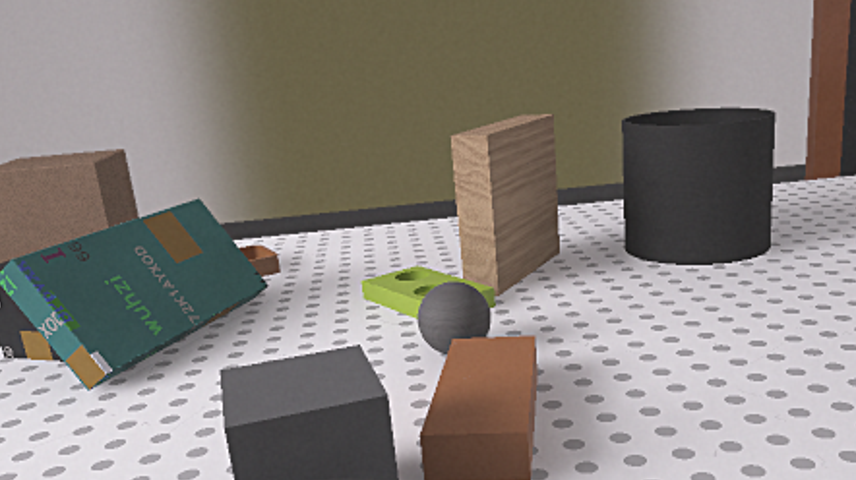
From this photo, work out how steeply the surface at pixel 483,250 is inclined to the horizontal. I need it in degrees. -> 90
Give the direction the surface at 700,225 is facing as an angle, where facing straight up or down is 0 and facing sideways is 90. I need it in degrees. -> 90
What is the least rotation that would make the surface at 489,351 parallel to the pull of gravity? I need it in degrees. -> 90
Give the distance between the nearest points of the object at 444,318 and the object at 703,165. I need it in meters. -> 0.184
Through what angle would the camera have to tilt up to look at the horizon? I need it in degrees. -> 13
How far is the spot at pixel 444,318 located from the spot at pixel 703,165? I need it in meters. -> 0.234
